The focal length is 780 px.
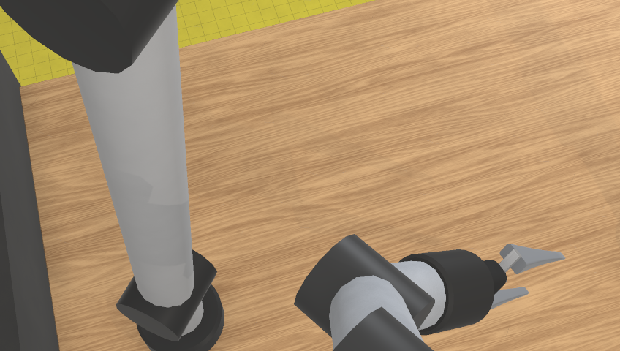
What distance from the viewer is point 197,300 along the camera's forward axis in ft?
2.697

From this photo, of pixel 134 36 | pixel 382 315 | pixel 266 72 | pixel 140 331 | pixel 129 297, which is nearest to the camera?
pixel 134 36

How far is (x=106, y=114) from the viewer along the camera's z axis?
0.438 m

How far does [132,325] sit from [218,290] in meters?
0.108

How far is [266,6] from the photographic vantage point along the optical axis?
7.732ft

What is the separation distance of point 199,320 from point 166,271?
21.0 centimetres

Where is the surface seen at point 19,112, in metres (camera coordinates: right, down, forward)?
(-0.390, -0.085, 1.052)

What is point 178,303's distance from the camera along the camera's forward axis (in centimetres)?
79.4

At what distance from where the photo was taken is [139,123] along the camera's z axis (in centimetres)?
44.6

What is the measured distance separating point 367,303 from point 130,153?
18.2 cm

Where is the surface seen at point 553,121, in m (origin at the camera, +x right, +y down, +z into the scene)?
(0.328, -0.073, 1.058)

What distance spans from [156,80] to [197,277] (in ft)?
1.418

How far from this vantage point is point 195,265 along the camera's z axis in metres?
0.816

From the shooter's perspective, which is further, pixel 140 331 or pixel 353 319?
pixel 140 331

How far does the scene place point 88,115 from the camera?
46.5cm

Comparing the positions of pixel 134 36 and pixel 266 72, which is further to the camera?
pixel 266 72

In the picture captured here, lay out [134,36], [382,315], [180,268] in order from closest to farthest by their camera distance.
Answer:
[134,36]
[382,315]
[180,268]

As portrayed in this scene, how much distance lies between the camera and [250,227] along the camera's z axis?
3.239ft

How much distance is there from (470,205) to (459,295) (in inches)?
14.19

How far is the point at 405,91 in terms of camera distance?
1084 millimetres

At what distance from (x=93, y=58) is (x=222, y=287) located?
0.621 m

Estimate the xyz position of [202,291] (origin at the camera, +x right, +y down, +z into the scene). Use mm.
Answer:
(-114, 122, 826)

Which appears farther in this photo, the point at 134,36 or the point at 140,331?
the point at 140,331
